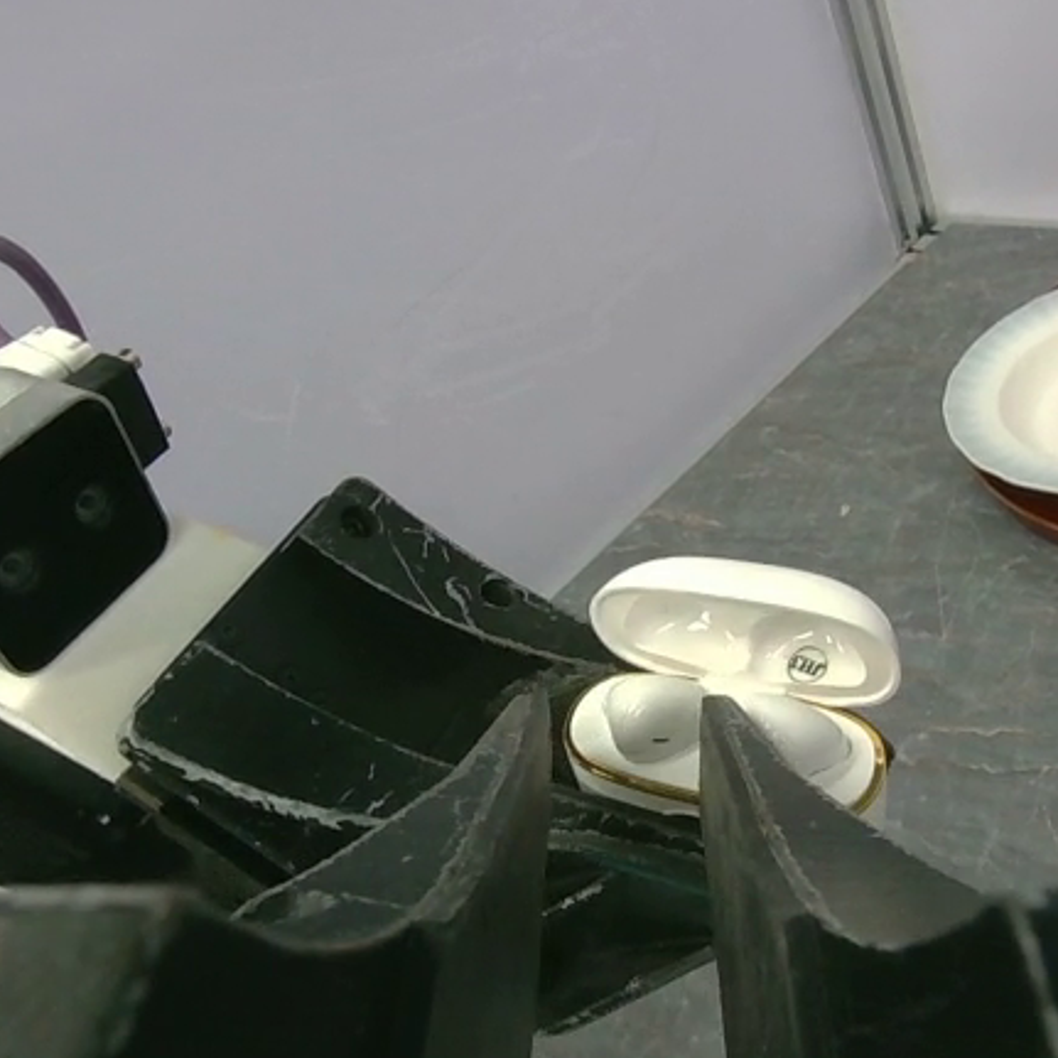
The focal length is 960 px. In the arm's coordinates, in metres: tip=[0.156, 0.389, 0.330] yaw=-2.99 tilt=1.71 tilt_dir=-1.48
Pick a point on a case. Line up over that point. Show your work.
Case: pixel (789, 644)
Going straight down, the gripper lands at: (667, 774)
Offset right in the image ≈ 0.024 m
Offset up in the image ≈ 0.013 m
Image right, in the arm's axes = (cos(yaw), sin(yaw)) = (cos(-2.99), sin(-2.99)) = (-0.989, -0.151)
Image up, in the arm's axes = (-sin(yaw), cos(yaw)) = (0.151, -0.989)
Move = offset right × image right + offset up × image up = 0.024 × (-0.989, -0.151) + 0.013 × (0.151, -0.989) = (-0.022, -0.016) m
Goal = tip + move = (0.156, 0.389) + (-0.022, -0.016) = (0.134, 0.373) m
Distance to move = √((-0.022)² + (-0.016)²) = 0.027 m
Lined up before the move (within 0.02 m)? 0.027 ≥ 0.02, so no
